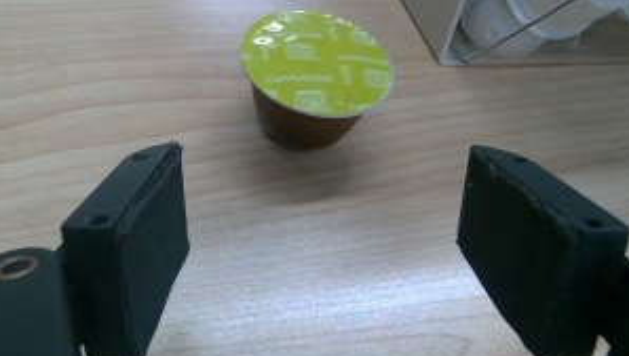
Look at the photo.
Prompt: distance from camera to the spot at pixel (376, 135)? Reply in plain English.
Response: Looking through the camera, the spot at pixel (376, 135) is about 191 millimetres away.

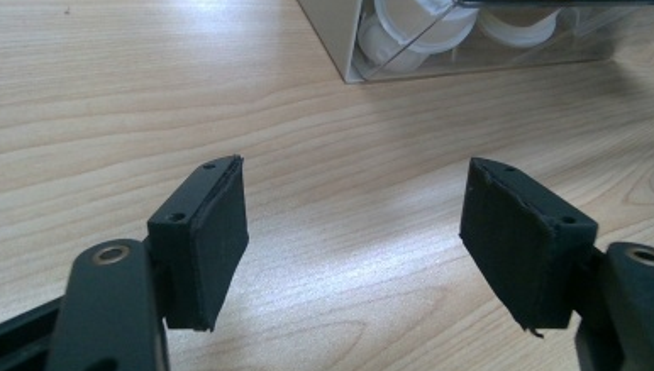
Prompt: distance from camera to the spot at pixel (375, 244)? Reply in plain English.
Response: Looking through the camera, the spot at pixel (375, 244) is about 159 millimetres away.

